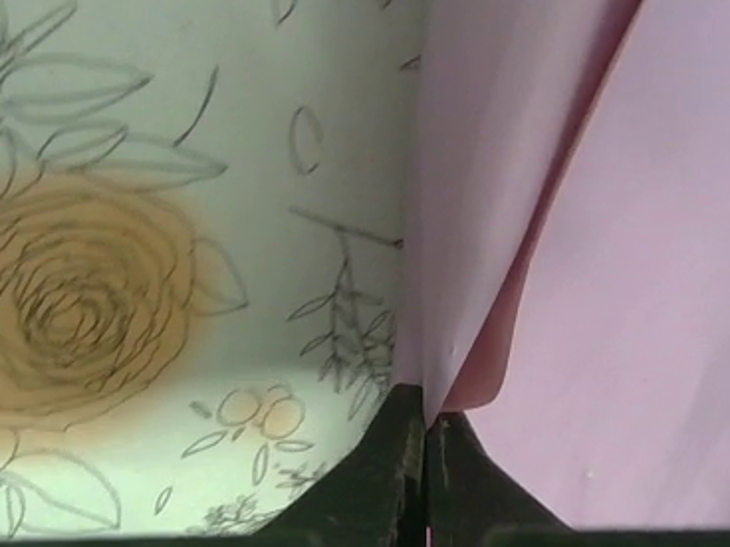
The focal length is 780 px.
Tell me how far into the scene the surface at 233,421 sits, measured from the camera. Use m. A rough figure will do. 0.14 m or so.
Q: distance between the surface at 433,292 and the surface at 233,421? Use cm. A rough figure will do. 4 cm
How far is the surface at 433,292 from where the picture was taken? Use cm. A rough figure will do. 15 cm or so.
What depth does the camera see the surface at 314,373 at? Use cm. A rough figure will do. Approximately 15 cm.
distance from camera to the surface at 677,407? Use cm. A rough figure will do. Close to 21 cm.
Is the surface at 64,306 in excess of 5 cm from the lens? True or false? True.
